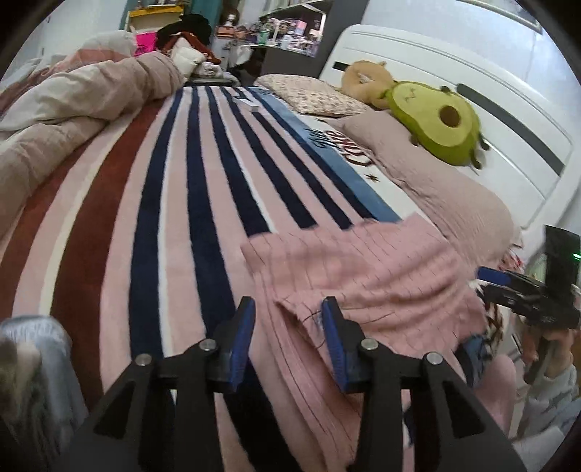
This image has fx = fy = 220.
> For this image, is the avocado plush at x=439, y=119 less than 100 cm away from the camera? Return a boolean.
true
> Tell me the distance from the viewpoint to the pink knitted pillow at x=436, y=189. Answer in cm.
43 cm
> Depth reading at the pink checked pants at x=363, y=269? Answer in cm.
19 cm
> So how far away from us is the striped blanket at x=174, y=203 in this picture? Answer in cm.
28 cm
